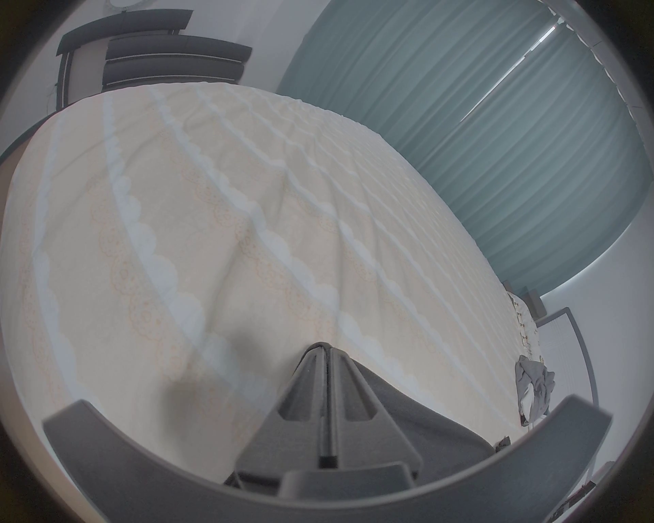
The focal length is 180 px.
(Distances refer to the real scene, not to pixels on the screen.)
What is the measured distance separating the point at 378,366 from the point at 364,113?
1.709 metres

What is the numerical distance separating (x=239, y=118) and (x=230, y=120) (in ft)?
0.070

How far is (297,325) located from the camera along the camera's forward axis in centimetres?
10.8

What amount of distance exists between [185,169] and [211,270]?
4.01 inches

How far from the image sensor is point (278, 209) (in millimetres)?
147

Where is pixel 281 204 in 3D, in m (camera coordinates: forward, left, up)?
(0.153, 0.040, 0.052)

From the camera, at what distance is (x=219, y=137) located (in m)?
0.158

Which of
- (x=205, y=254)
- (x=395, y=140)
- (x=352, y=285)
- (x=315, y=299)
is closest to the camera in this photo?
(x=205, y=254)

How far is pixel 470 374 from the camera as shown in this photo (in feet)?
0.605

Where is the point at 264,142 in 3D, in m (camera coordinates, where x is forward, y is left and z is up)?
(0.195, 0.079, 0.153)

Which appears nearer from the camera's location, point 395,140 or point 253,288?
point 253,288

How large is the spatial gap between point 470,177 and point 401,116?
700 millimetres

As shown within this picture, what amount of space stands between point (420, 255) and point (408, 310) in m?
0.123

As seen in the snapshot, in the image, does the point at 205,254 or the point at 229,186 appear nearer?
the point at 205,254

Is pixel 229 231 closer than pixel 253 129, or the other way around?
pixel 229 231

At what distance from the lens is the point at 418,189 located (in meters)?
0.575

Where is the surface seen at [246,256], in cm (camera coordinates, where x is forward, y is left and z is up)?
(11.1, 5.2, 0.3)

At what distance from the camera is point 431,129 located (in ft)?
3.284

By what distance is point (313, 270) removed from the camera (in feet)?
0.443

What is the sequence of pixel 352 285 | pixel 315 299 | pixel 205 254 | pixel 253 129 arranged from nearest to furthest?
pixel 205 254 < pixel 315 299 < pixel 352 285 < pixel 253 129

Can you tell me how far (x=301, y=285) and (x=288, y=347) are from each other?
0.043 metres

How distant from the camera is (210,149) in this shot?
14.3cm

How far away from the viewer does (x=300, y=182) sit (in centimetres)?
18.7
